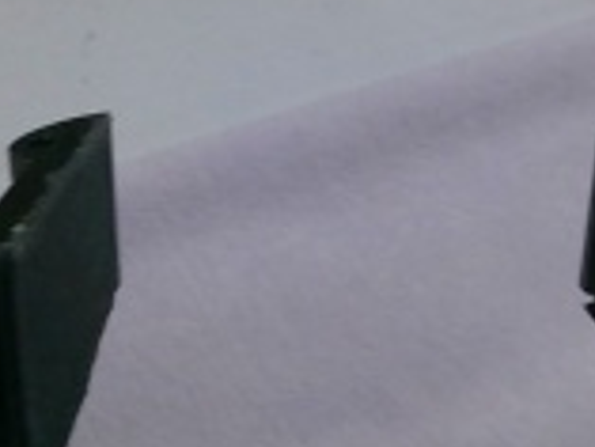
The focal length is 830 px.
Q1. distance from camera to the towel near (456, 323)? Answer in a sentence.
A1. The towel near (456, 323) is at a depth of 20.0 centimeters.

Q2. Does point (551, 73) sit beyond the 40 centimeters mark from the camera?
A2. No

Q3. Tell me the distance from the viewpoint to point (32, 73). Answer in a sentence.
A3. In this image, the depth of point (32, 73) is roughly 21.0 centimeters.

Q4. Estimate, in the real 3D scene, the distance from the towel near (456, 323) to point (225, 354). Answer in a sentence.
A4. As the crow flies, the towel near (456, 323) to point (225, 354) is 5.7 centimeters.

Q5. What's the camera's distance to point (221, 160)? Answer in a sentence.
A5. Looking through the camera, point (221, 160) is about 21.0 centimeters away.

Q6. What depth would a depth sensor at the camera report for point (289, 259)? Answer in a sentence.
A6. Point (289, 259) sits 19.8 centimeters from the camera.

